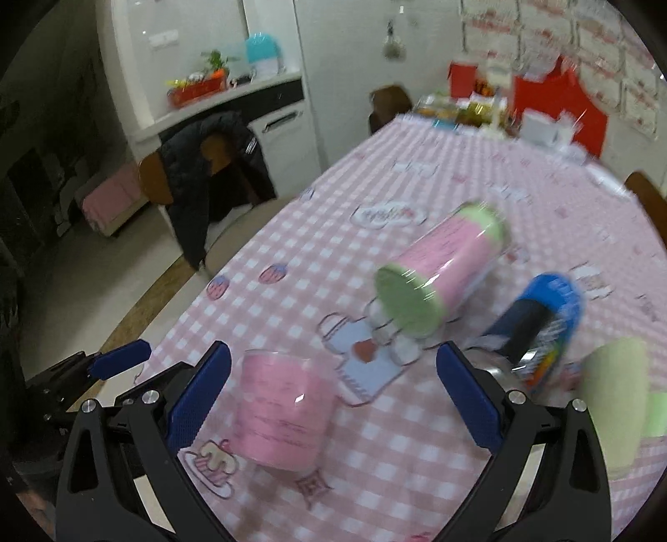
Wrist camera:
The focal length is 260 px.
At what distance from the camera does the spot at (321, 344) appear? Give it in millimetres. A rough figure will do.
Estimated at 211 mm.
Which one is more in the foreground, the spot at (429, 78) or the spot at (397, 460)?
That would be the spot at (397, 460).
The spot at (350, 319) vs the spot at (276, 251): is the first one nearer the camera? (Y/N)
Y.
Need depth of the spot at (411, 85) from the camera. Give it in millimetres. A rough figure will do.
930 mm, roughly.
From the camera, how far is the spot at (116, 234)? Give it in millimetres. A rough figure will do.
It's roughly 1885 mm from the lens.
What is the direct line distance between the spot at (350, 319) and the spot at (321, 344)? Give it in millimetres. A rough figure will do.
Straight line: 34 mm.
